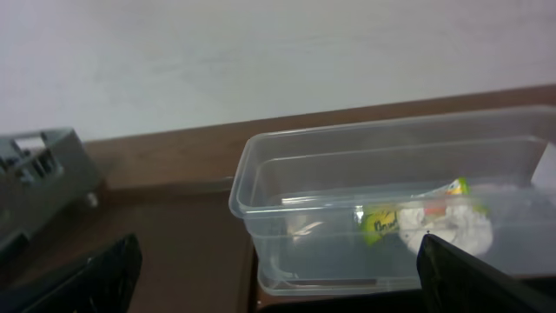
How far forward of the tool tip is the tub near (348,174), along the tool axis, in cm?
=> 22.8
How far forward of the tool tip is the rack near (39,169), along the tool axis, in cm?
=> 27.1
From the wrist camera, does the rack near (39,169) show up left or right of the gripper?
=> left
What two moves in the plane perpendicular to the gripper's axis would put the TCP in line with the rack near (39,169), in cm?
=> 33.1 to the left, then 10.9 down
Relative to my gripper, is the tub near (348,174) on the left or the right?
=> right
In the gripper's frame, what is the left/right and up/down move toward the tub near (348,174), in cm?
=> 8.7 to the right, then 9.0 down
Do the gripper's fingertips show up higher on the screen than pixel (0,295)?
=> yes
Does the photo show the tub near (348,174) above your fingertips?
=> yes
